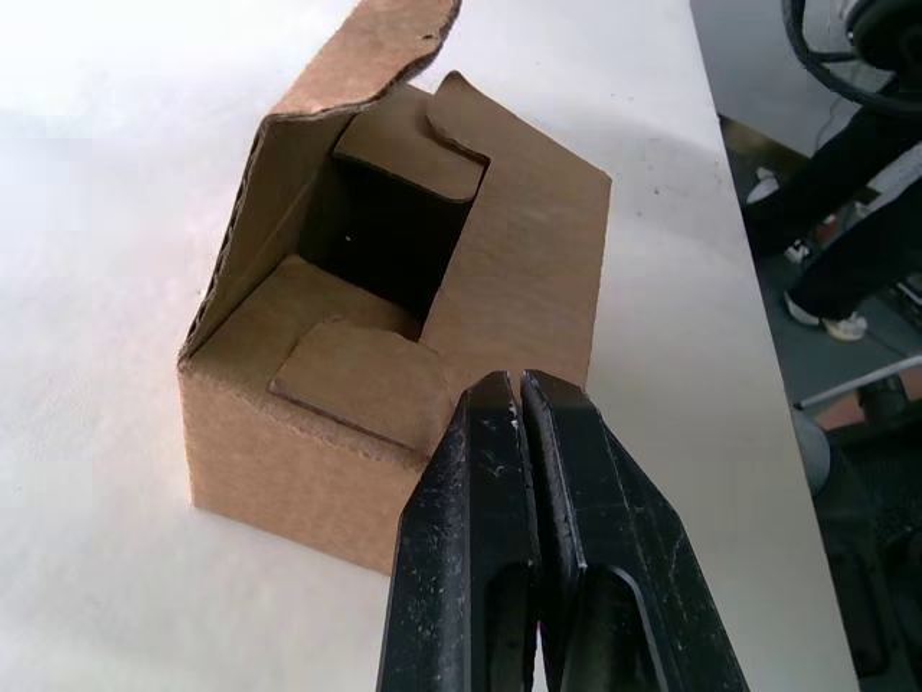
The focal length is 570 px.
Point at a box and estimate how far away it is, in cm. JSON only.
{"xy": [298, 378], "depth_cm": 9.3}
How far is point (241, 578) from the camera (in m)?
0.119
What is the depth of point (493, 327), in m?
0.113
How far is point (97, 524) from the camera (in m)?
0.117
